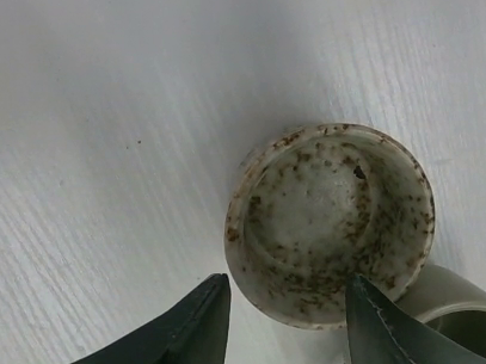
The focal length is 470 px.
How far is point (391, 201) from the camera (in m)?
0.18
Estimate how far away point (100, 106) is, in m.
0.17
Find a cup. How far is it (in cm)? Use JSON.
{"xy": [331, 204], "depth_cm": 18.6}
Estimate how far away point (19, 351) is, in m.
0.19
